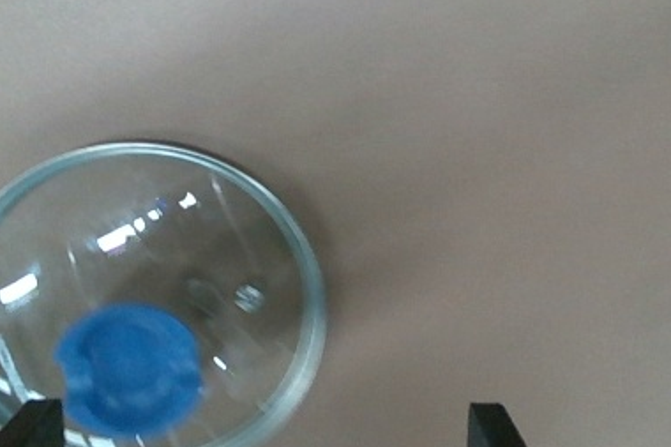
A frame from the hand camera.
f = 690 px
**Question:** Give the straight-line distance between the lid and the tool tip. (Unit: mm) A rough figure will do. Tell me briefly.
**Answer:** It's 170mm.

